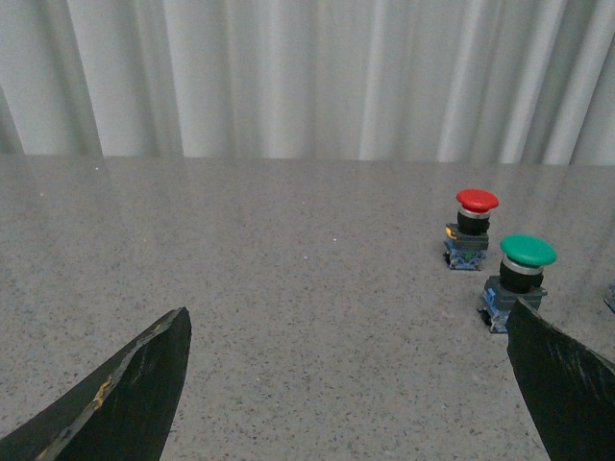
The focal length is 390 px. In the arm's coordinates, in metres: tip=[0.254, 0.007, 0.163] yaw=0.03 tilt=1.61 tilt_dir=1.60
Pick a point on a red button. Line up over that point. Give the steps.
Red button: at (474, 219)
Going straight down, the gripper lands: below the image
Error right in the image: about 0.151 m
Error up in the image: about 0.248 m
Image right, in the arm's axes = (cos(yaw), sin(yaw)) = (cos(0.03), sin(0.03)) = (1.000, 0.030)
Image up, in the arm's axes = (-sin(yaw), cos(yaw)) = (-0.030, 1.000)
Move = error right * image right + error up * image up = 0.151 * (1.000, 0.030) + 0.248 * (-0.030, 1.000) = (0.144, 0.253) m
Goal = tip + move = (0.254, 0.007) + (0.144, 0.253) = (0.398, 0.260) m
Length of the move = sqrt(0.144^2 + 0.253^2) = 0.291 m
Lined up to begin with (within 0.02 m)? 0.291 >= 0.02, so no
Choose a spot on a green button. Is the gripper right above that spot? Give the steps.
Green button: at (524, 260)
Going straight down, the gripper lands: below the image
Error right in the image: about 0.152 m
Error up in the image: about 0.158 m
Image right, in the arm's axes = (cos(yaw), sin(yaw)) = (cos(0.03), sin(0.03)) = (1.000, 0.030)
Image up, in the arm's axes = (-sin(yaw), cos(yaw)) = (-0.030, 1.000)
Move = error right * image right + error up * image up = 0.152 * (1.000, 0.030) + 0.158 * (-0.030, 1.000) = (0.147, 0.163) m
Goal = tip + move = (0.254, 0.007) + (0.147, 0.163) = (0.401, 0.170) m
Length of the move = sqrt(0.147^2 + 0.163^2) = 0.219 m
Lined up (within 0.02 m)? 0.219 >= 0.02, so no
